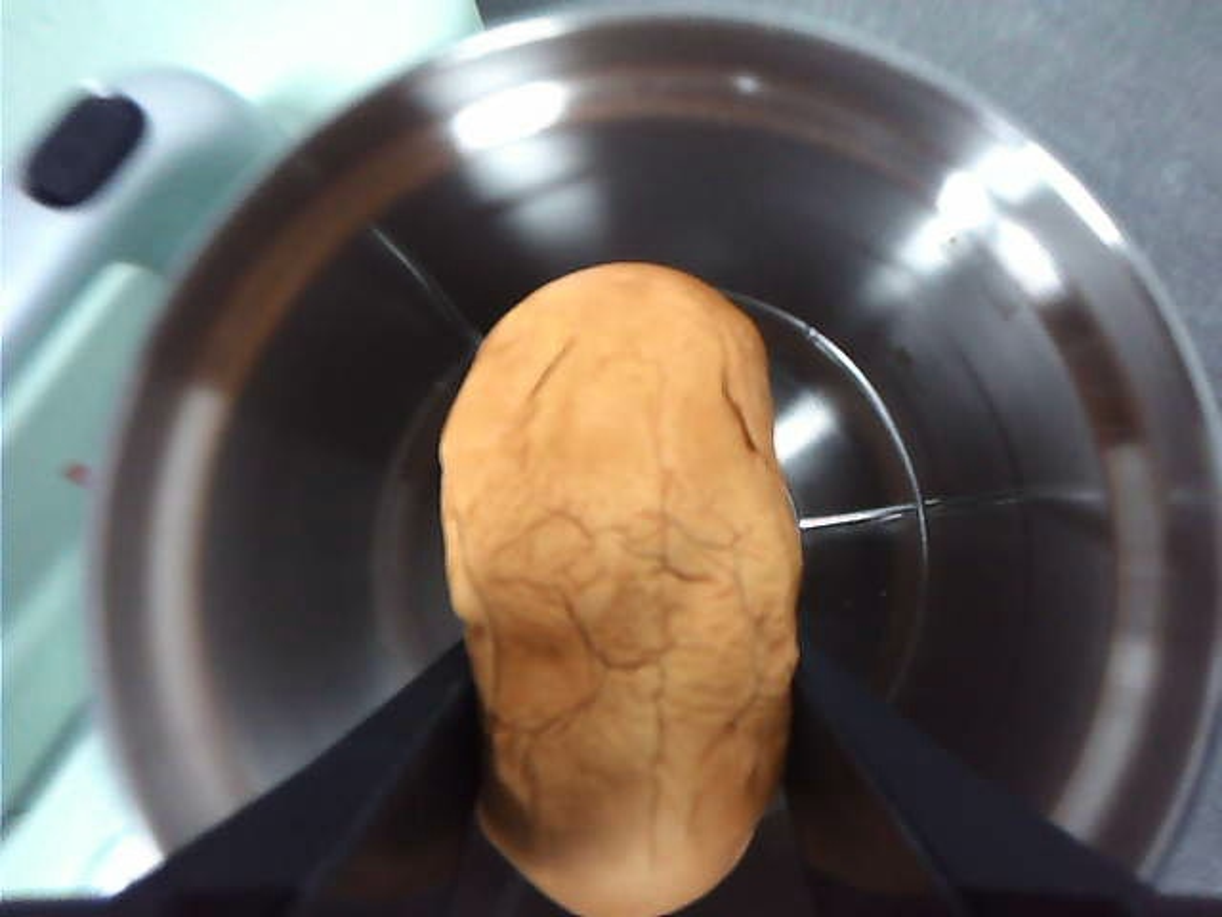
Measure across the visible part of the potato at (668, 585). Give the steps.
Actual size ~ 4.0 cm
Edge pixels: (457, 614), (800, 568)
Size in pixels = sqrt((800 - 457)**2 + (614 - 568)**2) = 346 px
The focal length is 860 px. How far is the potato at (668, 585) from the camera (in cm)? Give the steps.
Distance = focal length * actual size / size in pixels = 860 * 4.0 / 346 = 9.9 cm
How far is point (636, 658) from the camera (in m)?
0.09
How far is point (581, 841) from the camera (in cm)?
9.9
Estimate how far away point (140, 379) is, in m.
0.12
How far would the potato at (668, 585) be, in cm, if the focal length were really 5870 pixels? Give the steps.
Distance = focal length * actual size / size in pixels = 5870 * 4.0 / 346 = 67.9 cm
